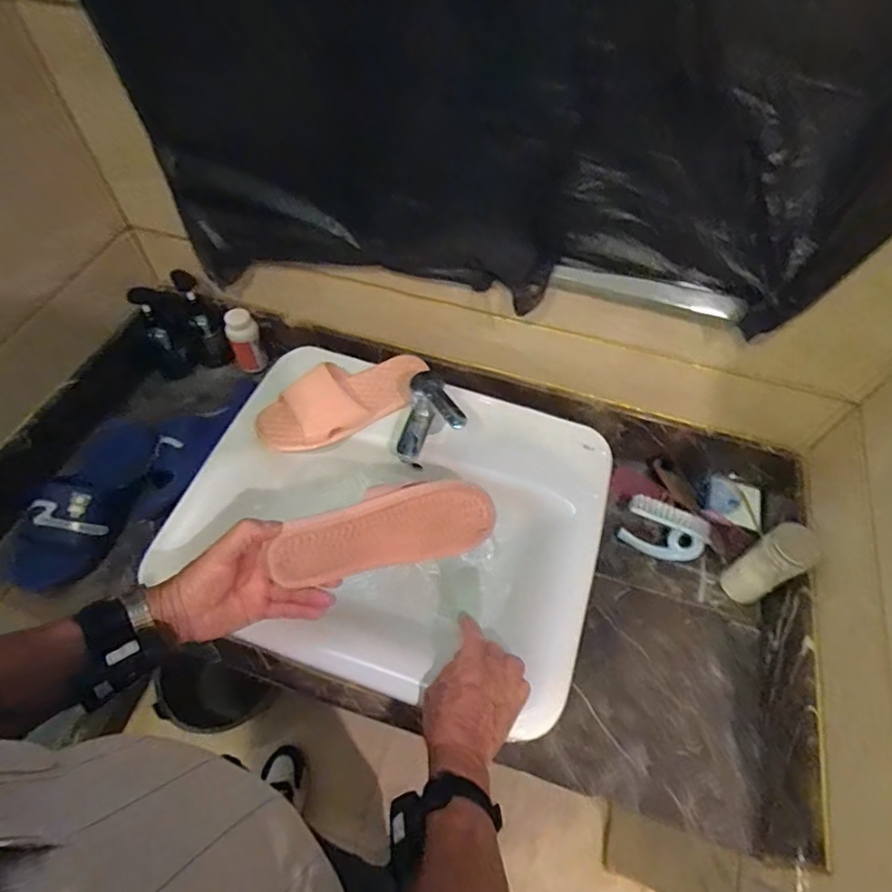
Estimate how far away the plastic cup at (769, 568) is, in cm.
75.6
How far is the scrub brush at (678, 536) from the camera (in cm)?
83.0
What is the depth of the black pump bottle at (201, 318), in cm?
95.0
